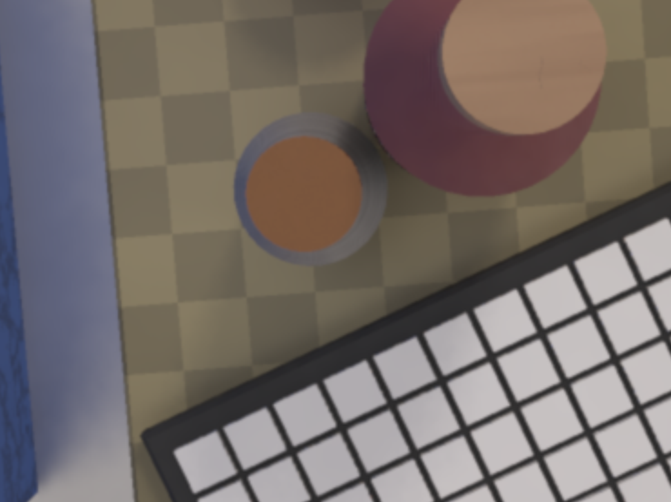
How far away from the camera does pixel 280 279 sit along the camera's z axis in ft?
1.59

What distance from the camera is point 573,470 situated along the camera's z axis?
46.9cm

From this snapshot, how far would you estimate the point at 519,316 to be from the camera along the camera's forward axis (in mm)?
465

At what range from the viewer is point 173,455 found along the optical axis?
47.5 centimetres

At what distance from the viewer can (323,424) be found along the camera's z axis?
18.50 inches

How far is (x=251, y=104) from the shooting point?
0.48 m
